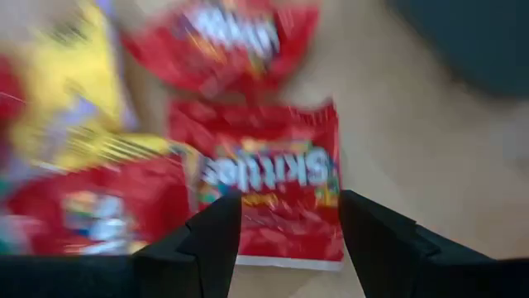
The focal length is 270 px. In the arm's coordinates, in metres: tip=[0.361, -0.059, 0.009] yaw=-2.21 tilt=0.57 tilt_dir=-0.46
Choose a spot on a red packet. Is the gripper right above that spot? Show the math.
Red packet: pixel (269, 186)
Where the gripper would land: (291, 197)
Gap right in the picture ~ -0.009 m
Gap up in the picture ~ 0.004 m
Picture right, in the arm's axes = (cos(yaw), sin(yaw)) = (cos(-2.21), sin(-2.21)) = (-0.597, -0.803)
Picture up, in the arm's axes = (-sin(yaw), cos(yaw)) = (0.803, -0.597)
Move = gap right * picture right + gap up * picture up = -0.009 * (-0.597, -0.803) + 0.004 * (0.803, -0.597) = (0.009, 0.005) m
Target = tip + move = (0.361, -0.059) + (0.009, 0.005) = (0.370, -0.054) m
Length of the move = sqrt(0.009**2 + 0.005**2) = 0.010 m
Lined up (within 0.02 m)? 0.010 < 0.02, so yes
